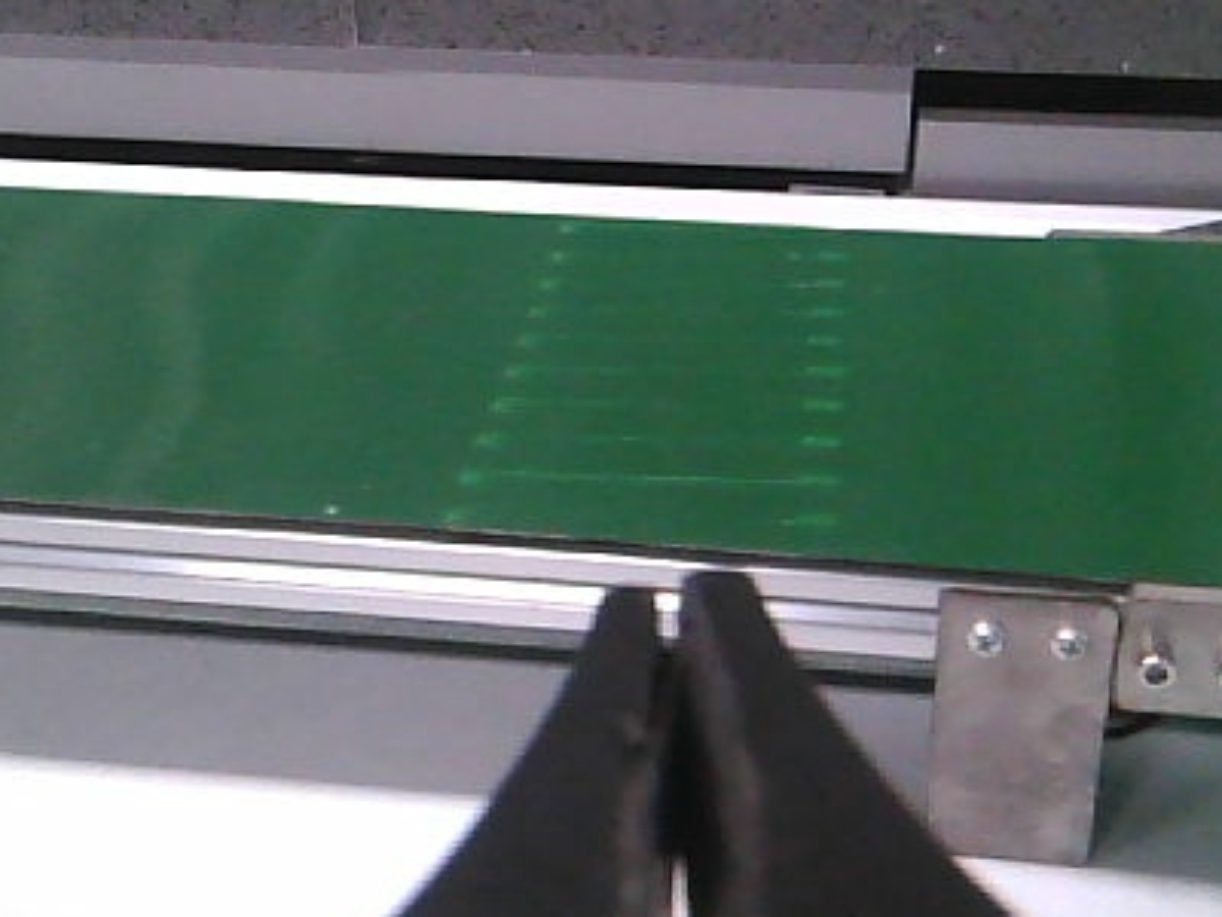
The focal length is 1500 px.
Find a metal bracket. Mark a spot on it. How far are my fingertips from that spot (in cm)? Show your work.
Where the fingertips would meet: pixel (701, 695), depth ≈ 11.7 cm
Metal bracket: pixel (1021, 655), depth ≈ 29.6 cm
Forward = object depth − fingertip depth = 29.6 − 11.7 = 17.9 cm
Right of the fingertips ≈ 6.7 cm
Down from the fingertips ≈ 4.1 cm
Straight-line distance = √(forward² + right² + down²) = √(17.9² + 6.7² + 4.1²) = 19.5 cm
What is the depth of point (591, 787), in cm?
8.3
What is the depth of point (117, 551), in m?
0.319
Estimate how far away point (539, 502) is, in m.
0.315
